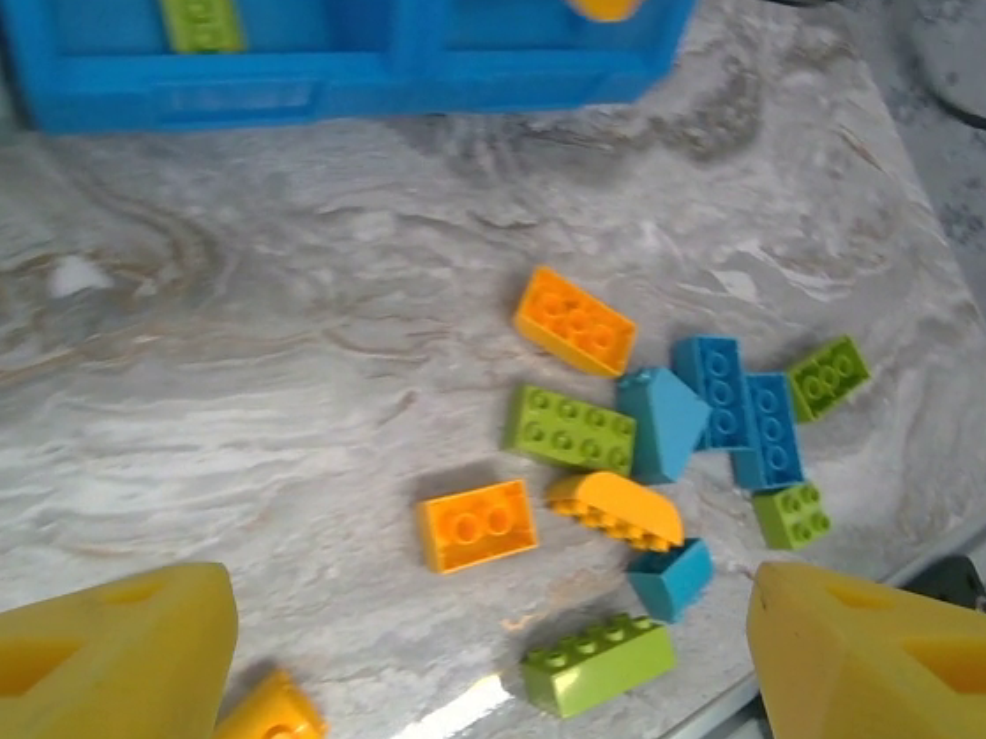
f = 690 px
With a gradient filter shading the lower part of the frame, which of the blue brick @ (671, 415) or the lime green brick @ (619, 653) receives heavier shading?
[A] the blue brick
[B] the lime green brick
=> B
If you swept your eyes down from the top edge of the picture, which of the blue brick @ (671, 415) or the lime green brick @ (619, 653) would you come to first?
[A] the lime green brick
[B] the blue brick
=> B
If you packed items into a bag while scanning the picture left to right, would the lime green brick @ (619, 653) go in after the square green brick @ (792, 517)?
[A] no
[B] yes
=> A
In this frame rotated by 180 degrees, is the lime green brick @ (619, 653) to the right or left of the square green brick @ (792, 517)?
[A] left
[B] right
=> B
